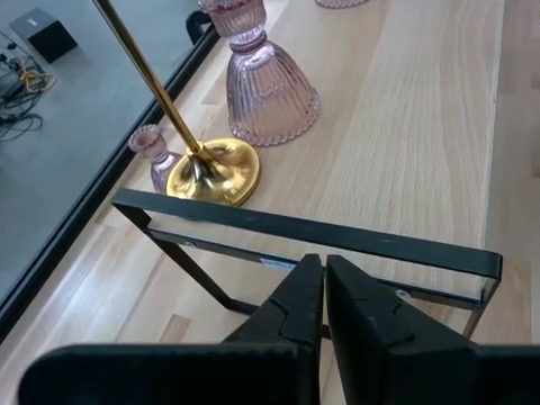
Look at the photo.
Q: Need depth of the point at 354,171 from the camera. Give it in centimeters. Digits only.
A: 22.2
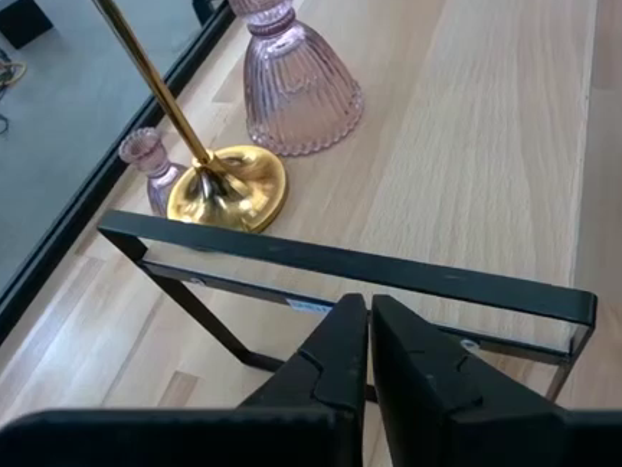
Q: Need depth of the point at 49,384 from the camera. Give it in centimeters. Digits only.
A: 39.4
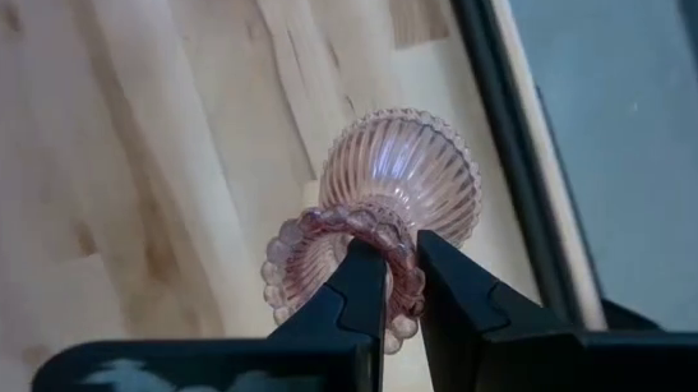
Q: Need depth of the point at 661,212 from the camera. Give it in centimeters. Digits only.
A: 127.9
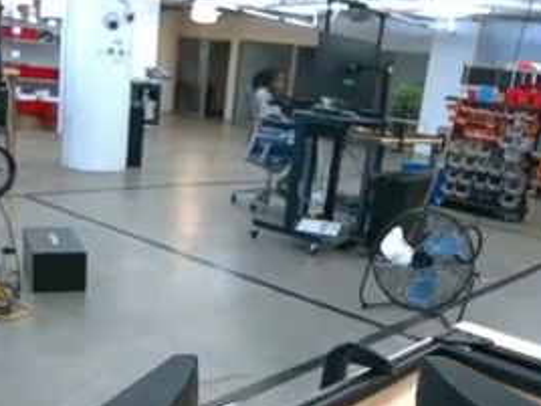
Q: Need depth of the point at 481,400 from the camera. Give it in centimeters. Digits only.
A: 8.5
